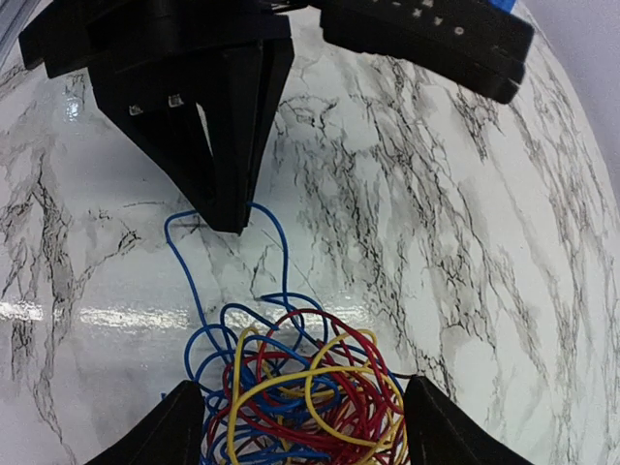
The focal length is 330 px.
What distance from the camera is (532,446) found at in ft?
0.620

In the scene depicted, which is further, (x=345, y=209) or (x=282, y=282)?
(x=345, y=209)

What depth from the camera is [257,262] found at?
17.2 centimetres

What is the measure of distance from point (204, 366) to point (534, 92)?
1.464 ft

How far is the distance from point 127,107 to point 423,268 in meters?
0.183

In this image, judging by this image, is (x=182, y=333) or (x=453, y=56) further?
(x=182, y=333)

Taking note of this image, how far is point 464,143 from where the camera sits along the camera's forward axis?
24.5 centimetres

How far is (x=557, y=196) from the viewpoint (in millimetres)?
275

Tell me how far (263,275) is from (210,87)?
0.105 meters

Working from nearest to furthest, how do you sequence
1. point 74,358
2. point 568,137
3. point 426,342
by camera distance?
point 74,358 → point 426,342 → point 568,137

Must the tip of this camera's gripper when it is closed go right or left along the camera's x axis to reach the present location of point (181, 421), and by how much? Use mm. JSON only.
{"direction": "left", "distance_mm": 34}

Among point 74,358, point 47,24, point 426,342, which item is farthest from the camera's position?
point 426,342

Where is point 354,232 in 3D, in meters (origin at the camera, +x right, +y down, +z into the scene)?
(0.030, 0.001, 0.193)

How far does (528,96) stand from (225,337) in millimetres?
405

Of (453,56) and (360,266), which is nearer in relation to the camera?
(453,56)

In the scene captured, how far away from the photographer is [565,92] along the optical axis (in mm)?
366

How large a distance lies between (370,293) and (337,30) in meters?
0.145

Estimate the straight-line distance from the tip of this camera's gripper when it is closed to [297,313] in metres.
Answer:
0.071

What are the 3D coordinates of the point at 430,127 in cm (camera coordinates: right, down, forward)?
(9.9, -8.0, 23.8)

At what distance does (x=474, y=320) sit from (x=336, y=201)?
125 mm

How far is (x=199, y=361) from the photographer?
150mm

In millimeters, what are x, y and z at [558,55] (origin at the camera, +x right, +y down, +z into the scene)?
(454, -309, 413)

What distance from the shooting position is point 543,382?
208mm

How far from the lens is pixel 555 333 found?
0.738 ft

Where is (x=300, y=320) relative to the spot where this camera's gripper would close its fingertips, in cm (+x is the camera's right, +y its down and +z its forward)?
(-0.2, -0.5, 7.6)

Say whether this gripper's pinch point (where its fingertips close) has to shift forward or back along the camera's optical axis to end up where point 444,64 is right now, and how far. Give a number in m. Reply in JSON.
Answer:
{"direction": "back", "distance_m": 0.028}

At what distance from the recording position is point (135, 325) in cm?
14.5
